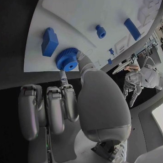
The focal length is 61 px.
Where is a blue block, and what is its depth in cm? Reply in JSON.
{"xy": [48, 41], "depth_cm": 5.5}
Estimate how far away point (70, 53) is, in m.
0.113
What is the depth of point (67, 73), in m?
0.236
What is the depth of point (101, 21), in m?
0.075
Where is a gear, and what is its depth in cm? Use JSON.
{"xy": [67, 59], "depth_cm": 12.1}
